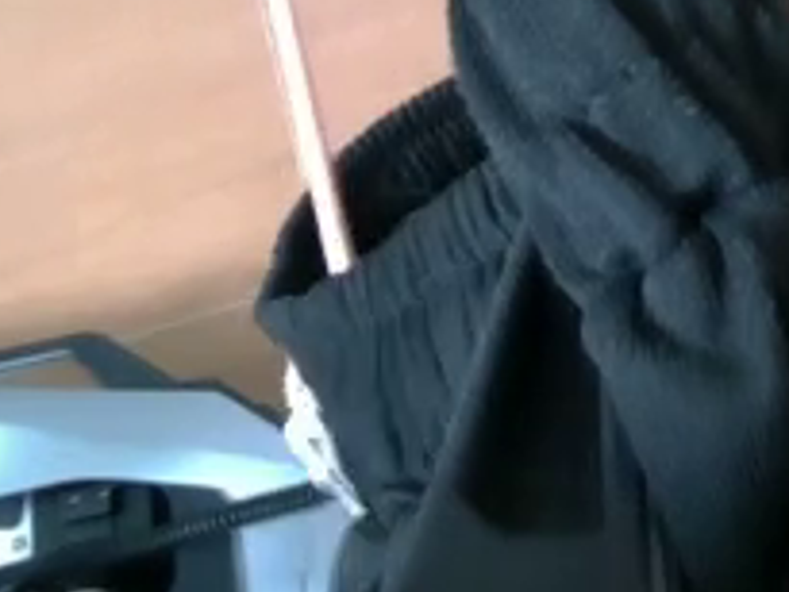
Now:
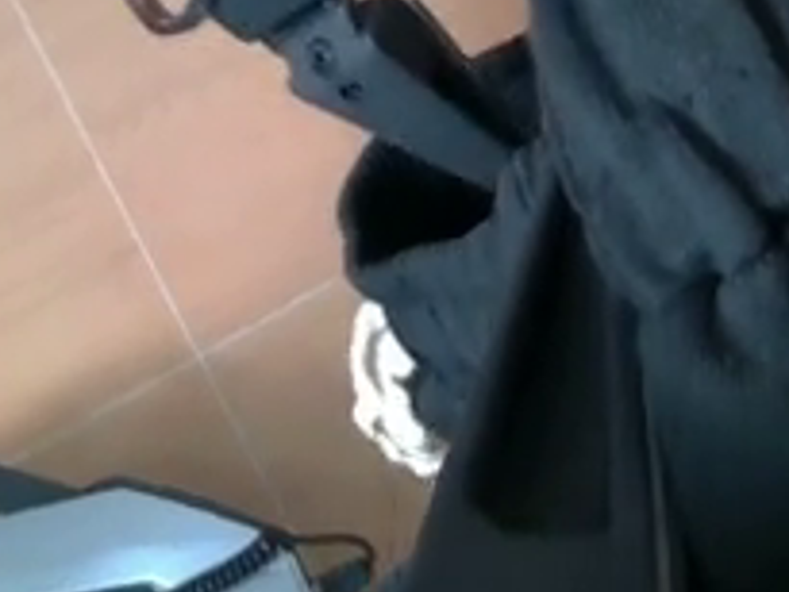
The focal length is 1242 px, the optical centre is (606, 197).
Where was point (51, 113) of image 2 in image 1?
[246, 11]
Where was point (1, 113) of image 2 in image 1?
[201, 2]
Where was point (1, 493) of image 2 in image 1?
[111, 369]
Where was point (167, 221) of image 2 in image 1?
[328, 137]
